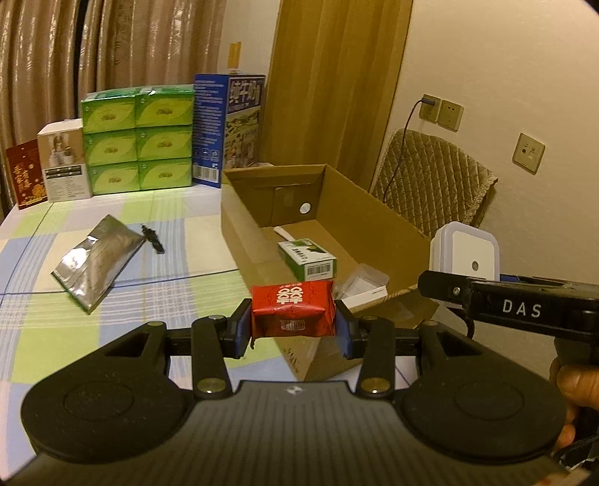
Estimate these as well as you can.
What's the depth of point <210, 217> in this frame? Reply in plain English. I'd estimate 56.3 cm.
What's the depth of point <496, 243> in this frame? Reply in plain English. I'd estimate 19.3 cm.
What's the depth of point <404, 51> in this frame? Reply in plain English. I'd estimate 82.1 cm.
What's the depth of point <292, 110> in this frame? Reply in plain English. I'd estimate 79.8 cm.
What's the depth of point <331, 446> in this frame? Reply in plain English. I'd estimate 4.2 cm.
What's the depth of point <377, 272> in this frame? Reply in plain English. I'd estimate 44.0 cm.
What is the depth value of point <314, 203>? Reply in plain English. Point <314, 203> sits about 58.5 cm away.
